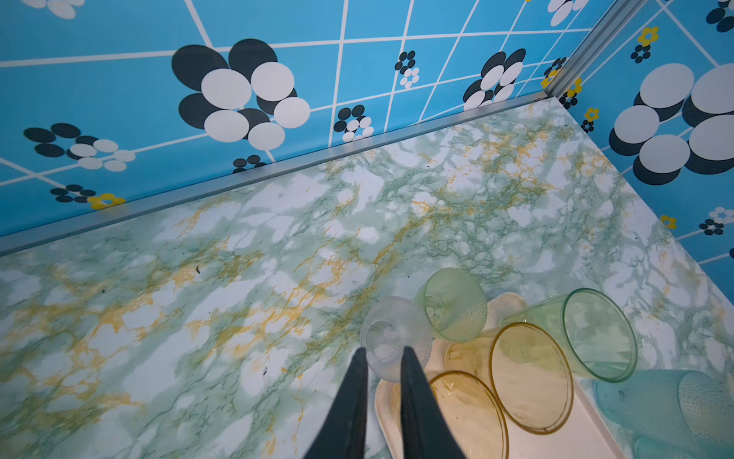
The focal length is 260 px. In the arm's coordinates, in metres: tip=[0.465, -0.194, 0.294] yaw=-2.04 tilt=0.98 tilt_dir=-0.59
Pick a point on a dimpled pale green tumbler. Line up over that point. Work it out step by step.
Dimpled pale green tumbler: at (452, 300)
Going straight down, the gripper lands at: (340, 364)
Offset right in the picture ≈ 0.121 m
Offset up in the picture ≈ 0.061 m
Picture right, in the arm's axes = (cos(yaw), sin(yaw)) = (cos(-2.04), sin(-2.04)) = (-0.452, -0.892)
Picture up, in the arm's axes = (-sin(yaw), cos(yaw)) = (0.892, -0.452)
Move = offset right × picture right + offset up × picture up = 0.121 × (-0.452, -0.892) + 0.061 × (0.892, -0.452) = (0.000, -0.136) m
Target = tip + move = (0.465, -0.194) + (0.000, -0.136) = (0.465, -0.330) m
Distance to move = √(0.000² + (-0.136)²) = 0.136 m
Lined up before the move (within 0.02 m)? 0.136 ≥ 0.02, so no
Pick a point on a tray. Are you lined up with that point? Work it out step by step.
Tray: at (585, 438)
Going straight down, the gripper lands at: (340, 364)
Offset right in the picture ≈ 0.339 m
Offset up in the picture ≈ -0.085 m
Picture right, in the arm's axes = (cos(yaw), sin(yaw)) = (cos(-2.04), sin(-2.04)) = (-0.452, -0.892)
Picture up, in the arm's axes = (-sin(yaw), cos(yaw)) = (0.892, -0.452)
Move = offset right × picture right + offset up × picture up = 0.339 × (-0.452, -0.892) + (-0.085) × (0.892, -0.452) = (-0.229, -0.264) m
Target = tip + move = (0.465, -0.194) + (-0.229, -0.264) = (0.236, -0.458) m
Distance to move = √((-0.229)² + (-0.264)²) = 0.349 m
Lined up (within 0.02 m)? 0.349 ≥ 0.02, so no
